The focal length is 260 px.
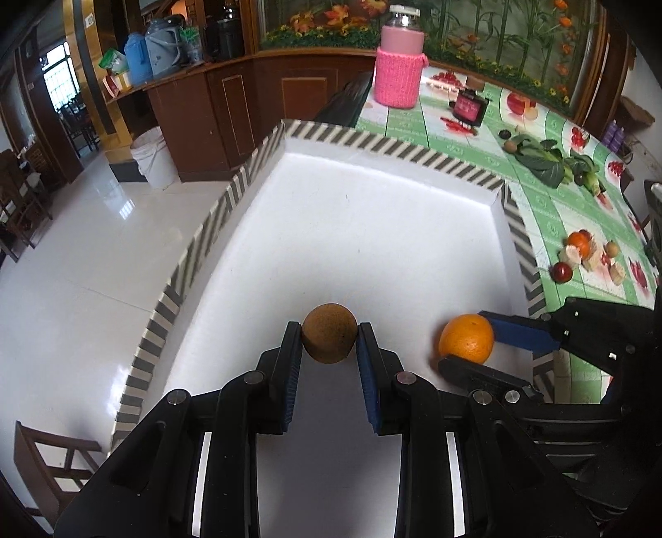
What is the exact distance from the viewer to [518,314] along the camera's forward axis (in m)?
0.150

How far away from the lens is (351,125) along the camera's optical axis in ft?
0.966

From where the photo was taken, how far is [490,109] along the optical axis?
1.299 ft

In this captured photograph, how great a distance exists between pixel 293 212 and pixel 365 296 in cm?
8.4

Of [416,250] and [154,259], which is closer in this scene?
[416,250]

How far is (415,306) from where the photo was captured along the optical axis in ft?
0.518

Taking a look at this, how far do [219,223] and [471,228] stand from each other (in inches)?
8.01

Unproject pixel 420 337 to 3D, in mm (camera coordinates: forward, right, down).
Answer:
(146, 57, 42)

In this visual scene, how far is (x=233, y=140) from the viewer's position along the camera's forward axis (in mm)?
1229

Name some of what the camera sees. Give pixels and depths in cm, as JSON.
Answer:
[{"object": "dark jar", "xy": [470, 108], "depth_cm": 32.1}, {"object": "pink-sleeved jar", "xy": [399, 62], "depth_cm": 28.2}, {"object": "orange", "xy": [466, 338], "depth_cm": 11.9}, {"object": "brown round fruit", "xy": [329, 338], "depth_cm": 10.7}]

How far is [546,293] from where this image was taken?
0.557ft

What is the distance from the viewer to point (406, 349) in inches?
5.60

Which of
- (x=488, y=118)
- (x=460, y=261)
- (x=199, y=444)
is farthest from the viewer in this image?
(x=488, y=118)

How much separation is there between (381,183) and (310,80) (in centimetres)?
114.0

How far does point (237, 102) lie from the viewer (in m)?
1.058

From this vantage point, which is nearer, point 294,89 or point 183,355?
point 183,355

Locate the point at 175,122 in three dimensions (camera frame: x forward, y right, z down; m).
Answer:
(1.050, -0.848, -0.821)
